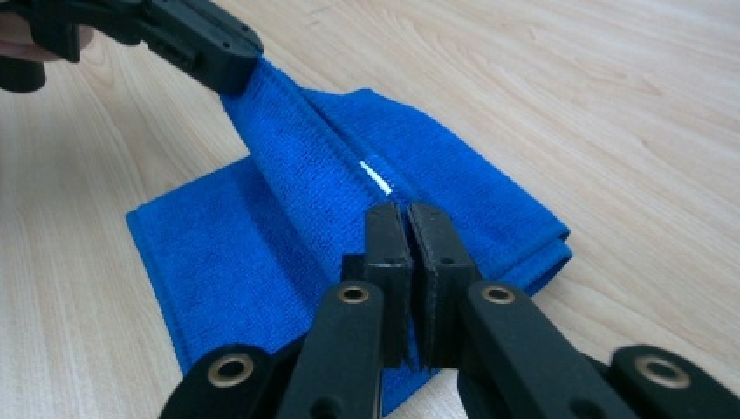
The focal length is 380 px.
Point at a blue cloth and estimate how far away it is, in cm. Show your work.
Pixel: (245, 238)
Endpoints: (133, 236), (480, 157)
Apparent size = √((480 − 133)² + (236 − 157)²) = 356 px
Real size ≈ 17.1 cm
Depth = focal length × real size ÷ apparent size = 380 × 17.1 ÷ 356 = 18.3 cm
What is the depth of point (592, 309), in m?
0.16
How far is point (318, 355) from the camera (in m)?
0.05
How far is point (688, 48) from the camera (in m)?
0.27
